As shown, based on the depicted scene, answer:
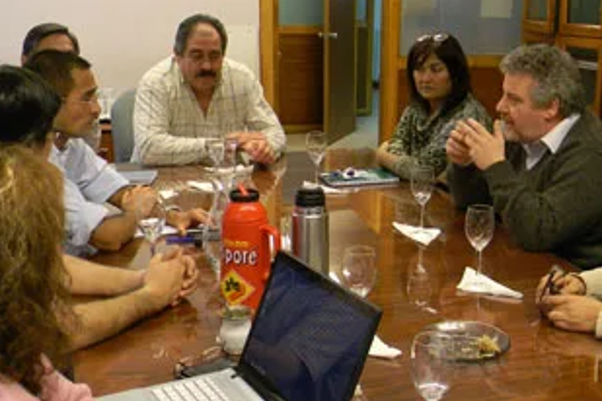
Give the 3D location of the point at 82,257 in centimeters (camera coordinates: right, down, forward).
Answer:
(-54, 14, 236)

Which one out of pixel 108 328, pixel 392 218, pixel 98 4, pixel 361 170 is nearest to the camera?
pixel 108 328

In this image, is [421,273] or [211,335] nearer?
[211,335]

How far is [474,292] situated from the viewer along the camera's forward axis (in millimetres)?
2003

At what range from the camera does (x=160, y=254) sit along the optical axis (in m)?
2.11

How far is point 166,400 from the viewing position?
4.80ft

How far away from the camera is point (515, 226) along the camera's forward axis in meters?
2.36

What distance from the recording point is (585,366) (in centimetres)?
163

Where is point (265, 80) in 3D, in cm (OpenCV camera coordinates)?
(-20, -69, 530)

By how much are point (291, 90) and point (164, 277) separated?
597cm

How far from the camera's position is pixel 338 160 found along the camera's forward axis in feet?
11.6

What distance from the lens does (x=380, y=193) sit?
2.99m

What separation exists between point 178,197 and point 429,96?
1.07 meters

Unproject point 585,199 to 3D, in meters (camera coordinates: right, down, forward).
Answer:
(0.75, 0.00, 2.35)

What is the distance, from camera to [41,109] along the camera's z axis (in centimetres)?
208

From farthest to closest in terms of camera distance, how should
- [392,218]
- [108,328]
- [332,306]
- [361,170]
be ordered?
[361,170], [392,218], [108,328], [332,306]

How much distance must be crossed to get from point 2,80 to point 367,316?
3.76 ft

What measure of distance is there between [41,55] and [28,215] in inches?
67.7

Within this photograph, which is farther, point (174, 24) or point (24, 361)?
point (174, 24)

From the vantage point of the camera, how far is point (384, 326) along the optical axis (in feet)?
5.98

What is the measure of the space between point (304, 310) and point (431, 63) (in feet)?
6.87

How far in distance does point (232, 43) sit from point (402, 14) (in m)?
1.10

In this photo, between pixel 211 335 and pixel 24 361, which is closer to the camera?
pixel 24 361
